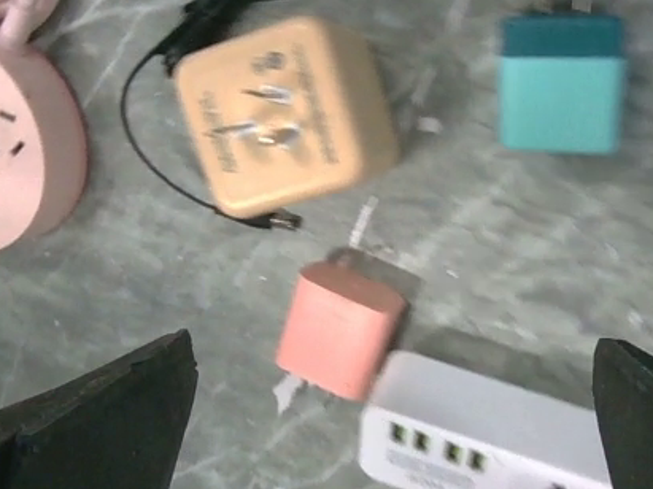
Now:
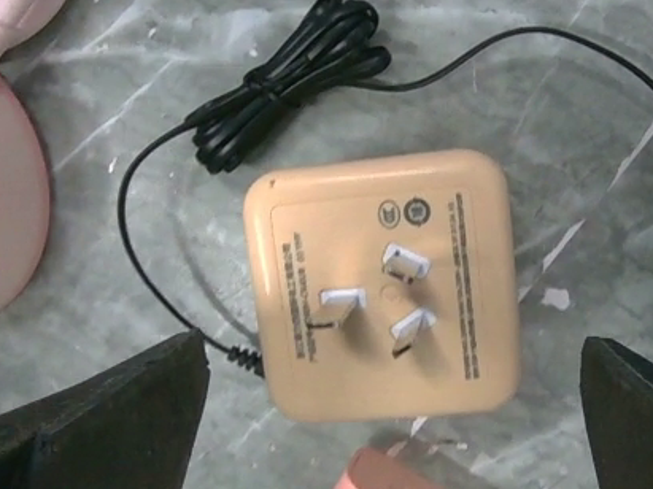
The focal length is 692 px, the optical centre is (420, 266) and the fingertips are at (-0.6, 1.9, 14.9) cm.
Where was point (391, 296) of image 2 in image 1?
[270, 119]
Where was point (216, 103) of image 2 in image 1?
[171, 33]
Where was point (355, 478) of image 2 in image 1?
[309, 279]
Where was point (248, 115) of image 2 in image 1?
[190, 34]
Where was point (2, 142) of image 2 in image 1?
[42, 89]
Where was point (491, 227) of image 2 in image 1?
[325, 60]
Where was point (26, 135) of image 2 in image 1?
[58, 85]
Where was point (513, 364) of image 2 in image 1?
[357, 147]
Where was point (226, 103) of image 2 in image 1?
[175, 31]
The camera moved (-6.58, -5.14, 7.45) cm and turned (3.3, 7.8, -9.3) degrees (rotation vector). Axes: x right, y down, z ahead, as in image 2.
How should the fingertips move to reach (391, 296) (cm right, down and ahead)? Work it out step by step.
Match in image 1: (270, 119)
Lens distortion: small
Corrected for the turn = (270, 119) rotated by (-3.3, -7.8, 9.3) degrees = (194, 125)
Parallax in x = 194 − 391 = -197 px
Pixels from centre = 194 − 420 = -226 px
Depth = (focal length × move right − pixels from centre × move ahead) / parallax = (692 × (-6.58) − (-226) × 7.45) / (-197) = (-4553.36 − (-1683.7)) / (-197) = -2869.66 / (-197) = 14.6 cm
Right of the camera = (x − centre x) × depth / focal length = (391 − 420) × 14.6 / 692 = -0.6 cm
Down from the camera = (y − centre y) × depth / focal length = (296 − 266) × 14.6 / 692 = 0.6 cm
Offset = (right, down, depth) − fingertips = (-0.6, 0.6, 14.6) − (-0.6, 1.9, 14.9) = (0.0, -1.3, -0.3) cm
If I closed now, would that point be between the fingertips? maybe
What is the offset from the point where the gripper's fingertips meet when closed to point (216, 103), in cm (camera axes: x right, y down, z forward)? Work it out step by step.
Match in image 1: (171, 33)
Lens distortion: small
Corrected for the turn = (171, 33) rotated by (-3.3, -7.8, 9.3) degrees = (106, 19)
Parallax in x = 106 − 216 = -110 px
Pixels from centre = 106 − 420 = -314 px
Depth = (focal length × move right − pixels from centre × move ahead) / parallax = (692 × (-6.58) − (-314) × 7.45) / (-110) = (-4553.36 − (-2339.3)) / (-110) = -2214.06 / (-110) = 20.1 cm
Right of the camera = (x − centre x) × depth / focal length = (216 − 420) × 20.1 / 692 = -5.9 cm
Down from the camera = (y − centre y) × depth / focal length = (103 − 266) × 20.1 / 692 = -4.7 cm
Offset = (right, down, depth) − fingertips = (-5.9, -4.7, 20.1) − (-0.6, 1.9, 14.9) = (-5.3, -6.6, 5.2) cm
If I closed now, would that point be between the fingertips? no
